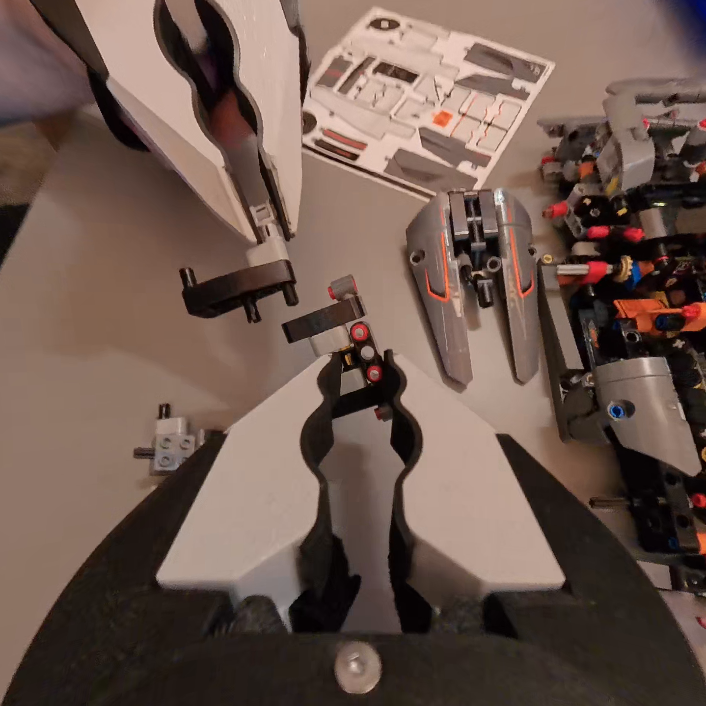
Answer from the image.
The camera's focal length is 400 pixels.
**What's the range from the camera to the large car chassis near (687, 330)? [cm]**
16.6 cm

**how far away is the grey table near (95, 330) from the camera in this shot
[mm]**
224 mm

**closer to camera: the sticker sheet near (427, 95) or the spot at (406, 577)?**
the spot at (406, 577)

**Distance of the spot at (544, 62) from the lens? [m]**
0.309 m

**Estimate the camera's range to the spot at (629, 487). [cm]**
16.9 cm

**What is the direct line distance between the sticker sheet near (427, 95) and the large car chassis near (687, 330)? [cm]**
23.3 cm

